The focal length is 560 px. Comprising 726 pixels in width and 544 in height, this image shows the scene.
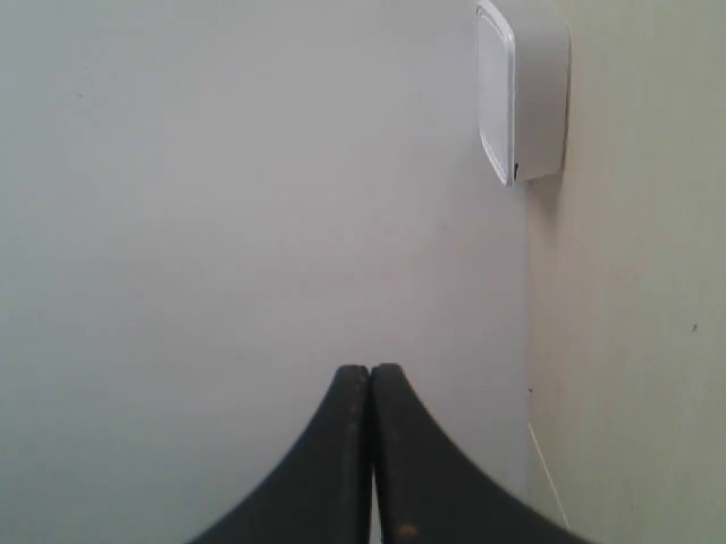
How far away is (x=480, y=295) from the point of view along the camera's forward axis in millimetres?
925

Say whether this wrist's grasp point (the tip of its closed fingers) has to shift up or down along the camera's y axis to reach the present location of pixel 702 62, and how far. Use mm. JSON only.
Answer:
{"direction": "up", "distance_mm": 150}

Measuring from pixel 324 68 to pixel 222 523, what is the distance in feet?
2.098

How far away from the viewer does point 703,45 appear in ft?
1.130

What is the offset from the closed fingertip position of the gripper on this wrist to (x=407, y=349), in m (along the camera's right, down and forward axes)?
(0.078, 0.138, 0.844)

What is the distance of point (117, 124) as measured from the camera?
2.158 ft

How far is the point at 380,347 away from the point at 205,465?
1.303 feet

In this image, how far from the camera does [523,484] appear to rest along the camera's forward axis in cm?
127.0

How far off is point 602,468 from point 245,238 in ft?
1.826

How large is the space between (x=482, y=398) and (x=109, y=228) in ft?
2.403

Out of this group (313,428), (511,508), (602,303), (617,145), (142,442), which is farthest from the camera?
(142,442)

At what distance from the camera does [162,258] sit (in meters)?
0.772

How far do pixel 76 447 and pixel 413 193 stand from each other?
70.5cm

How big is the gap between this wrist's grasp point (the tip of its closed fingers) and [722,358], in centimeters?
37.3

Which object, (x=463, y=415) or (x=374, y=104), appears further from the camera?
(x=463, y=415)

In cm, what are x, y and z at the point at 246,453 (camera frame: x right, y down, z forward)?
(-21.1, 37.4, 103.1)

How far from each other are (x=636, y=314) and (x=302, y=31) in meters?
0.454

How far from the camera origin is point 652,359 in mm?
506

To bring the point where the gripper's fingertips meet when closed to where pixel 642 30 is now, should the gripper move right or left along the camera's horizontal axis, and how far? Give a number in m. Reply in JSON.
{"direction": "right", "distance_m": 0.203}

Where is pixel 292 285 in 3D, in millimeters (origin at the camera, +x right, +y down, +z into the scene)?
(-104, 53, 836)

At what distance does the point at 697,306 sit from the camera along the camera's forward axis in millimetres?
413

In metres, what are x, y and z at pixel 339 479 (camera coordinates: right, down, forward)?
(-0.003, 0.031, 0.075)

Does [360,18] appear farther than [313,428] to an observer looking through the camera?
Yes

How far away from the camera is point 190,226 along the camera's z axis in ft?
2.460

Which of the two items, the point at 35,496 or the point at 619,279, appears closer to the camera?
the point at 619,279

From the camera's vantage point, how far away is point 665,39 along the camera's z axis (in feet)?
1.262

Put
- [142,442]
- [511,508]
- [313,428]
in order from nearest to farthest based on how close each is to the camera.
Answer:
1. [511,508]
2. [313,428]
3. [142,442]
